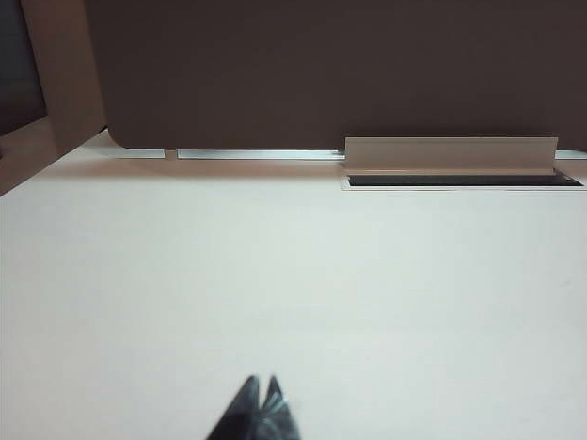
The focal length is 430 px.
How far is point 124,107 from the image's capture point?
767 mm

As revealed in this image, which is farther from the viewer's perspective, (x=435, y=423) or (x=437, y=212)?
(x=437, y=212)

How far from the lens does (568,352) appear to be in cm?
34.0

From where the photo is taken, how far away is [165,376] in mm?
323

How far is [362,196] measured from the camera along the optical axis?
0.641 m

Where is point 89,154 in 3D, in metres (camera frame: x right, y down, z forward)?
(-0.396, -0.127, 0.847)

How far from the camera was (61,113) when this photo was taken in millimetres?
1776

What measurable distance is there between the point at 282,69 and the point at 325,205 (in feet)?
0.869

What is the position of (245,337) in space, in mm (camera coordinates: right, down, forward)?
(-40, 100, 361)

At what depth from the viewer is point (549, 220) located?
563 mm

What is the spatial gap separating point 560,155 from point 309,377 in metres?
0.761

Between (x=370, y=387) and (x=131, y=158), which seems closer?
(x=370, y=387)

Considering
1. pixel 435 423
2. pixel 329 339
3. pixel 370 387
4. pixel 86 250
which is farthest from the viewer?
pixel 86 250

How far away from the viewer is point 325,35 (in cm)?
69.6

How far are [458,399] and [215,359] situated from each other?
18.3 cm

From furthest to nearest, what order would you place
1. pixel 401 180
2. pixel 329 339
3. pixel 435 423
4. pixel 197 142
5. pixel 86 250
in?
pixel 197 142
pixel 401 180
pixel 86 250
pixel 329 339
pixel 435 423

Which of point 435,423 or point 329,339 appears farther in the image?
point 329,339

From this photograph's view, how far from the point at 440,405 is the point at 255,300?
7.35 inches

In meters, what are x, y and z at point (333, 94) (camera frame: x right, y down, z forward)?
(0.069, -0.218, 0.741)

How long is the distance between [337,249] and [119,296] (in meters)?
0.235

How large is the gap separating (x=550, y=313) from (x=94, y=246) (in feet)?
1.595

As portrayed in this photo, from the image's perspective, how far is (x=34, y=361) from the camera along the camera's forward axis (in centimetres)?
34.0

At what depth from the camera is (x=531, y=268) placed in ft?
1.492
